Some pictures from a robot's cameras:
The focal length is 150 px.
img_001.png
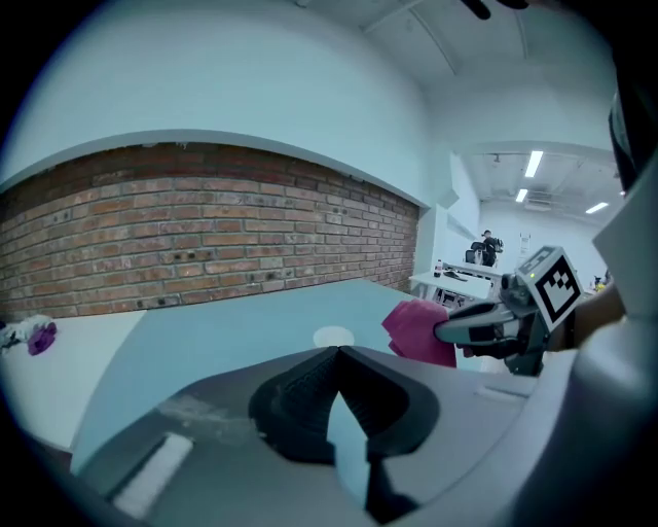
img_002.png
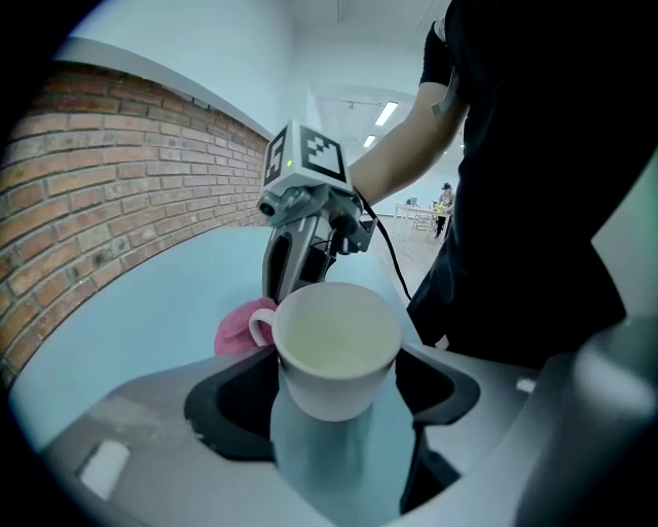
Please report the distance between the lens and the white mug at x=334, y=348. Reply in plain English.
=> I'd say 9.3 cm.
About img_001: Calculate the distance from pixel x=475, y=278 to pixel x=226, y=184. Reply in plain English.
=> I get 199.0 cm.
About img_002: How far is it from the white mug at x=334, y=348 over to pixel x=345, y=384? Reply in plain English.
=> Estimated: 2.3 cm.
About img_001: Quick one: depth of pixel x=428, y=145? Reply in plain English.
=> The depth is 117.0 cm.
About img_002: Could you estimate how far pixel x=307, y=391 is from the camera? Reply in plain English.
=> Maybe 9.3 cm.
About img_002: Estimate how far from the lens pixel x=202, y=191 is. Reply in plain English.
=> Looks like 59.0 cm.
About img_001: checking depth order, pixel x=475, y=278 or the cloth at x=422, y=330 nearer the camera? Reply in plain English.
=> The cloth at x=422, y=330 sits closer.
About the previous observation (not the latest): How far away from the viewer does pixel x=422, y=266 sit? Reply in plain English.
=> It's about 147.7 cm away.
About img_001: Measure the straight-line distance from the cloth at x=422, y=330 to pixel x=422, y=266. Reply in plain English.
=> The distance is about 151.9 cm.
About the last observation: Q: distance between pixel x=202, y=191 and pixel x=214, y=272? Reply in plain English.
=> Close to 58.9 cm.
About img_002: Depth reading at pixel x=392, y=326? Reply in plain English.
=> Somewhere near 10.1 cm.
